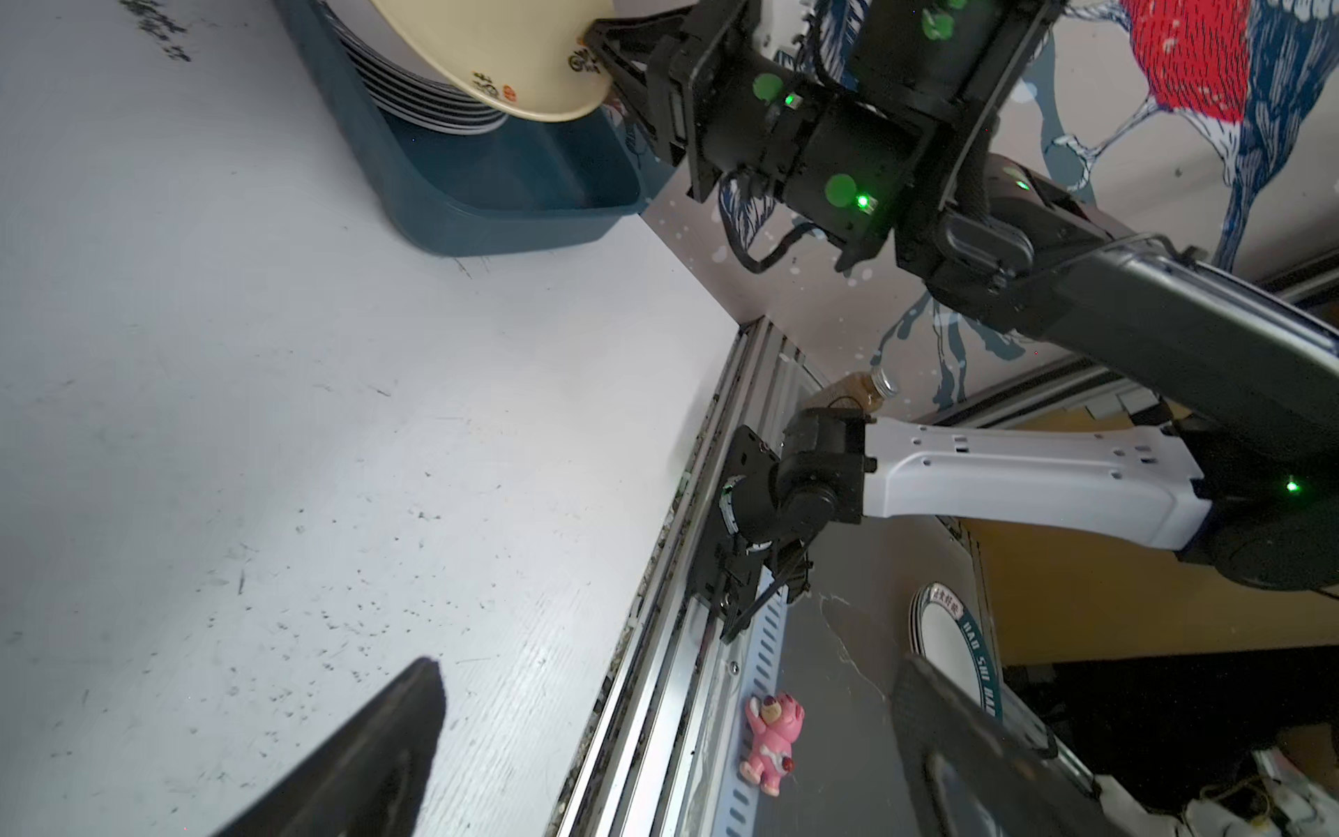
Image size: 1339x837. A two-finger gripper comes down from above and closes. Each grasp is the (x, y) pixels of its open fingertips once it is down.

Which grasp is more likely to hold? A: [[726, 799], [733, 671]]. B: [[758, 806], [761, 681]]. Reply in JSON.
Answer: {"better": "B", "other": "misses"}

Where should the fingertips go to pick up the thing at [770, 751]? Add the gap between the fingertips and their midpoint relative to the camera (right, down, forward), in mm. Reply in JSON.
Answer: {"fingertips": [[750, 806], [771, 679]], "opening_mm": 87, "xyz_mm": [76, 246, 374]}

